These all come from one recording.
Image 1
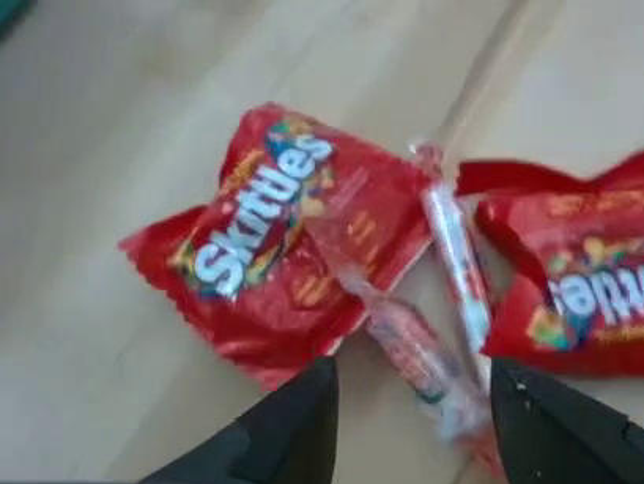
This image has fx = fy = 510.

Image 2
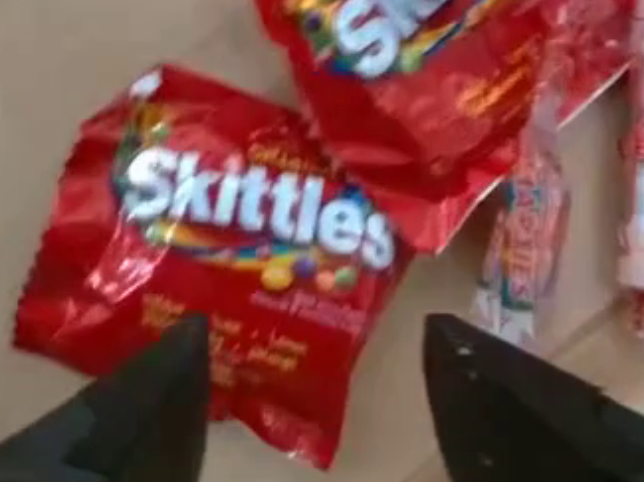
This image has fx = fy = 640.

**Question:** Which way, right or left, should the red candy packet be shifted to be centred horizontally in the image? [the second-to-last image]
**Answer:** left

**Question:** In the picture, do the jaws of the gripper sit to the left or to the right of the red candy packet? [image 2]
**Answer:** right

